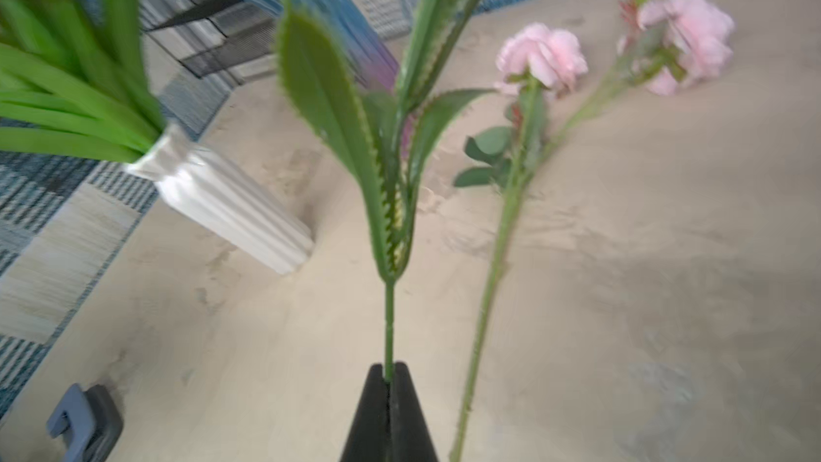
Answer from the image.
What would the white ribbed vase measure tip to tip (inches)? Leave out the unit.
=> 7.1
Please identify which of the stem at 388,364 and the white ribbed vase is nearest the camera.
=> stem
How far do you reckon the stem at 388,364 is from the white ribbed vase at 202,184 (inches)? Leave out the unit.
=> 10.0
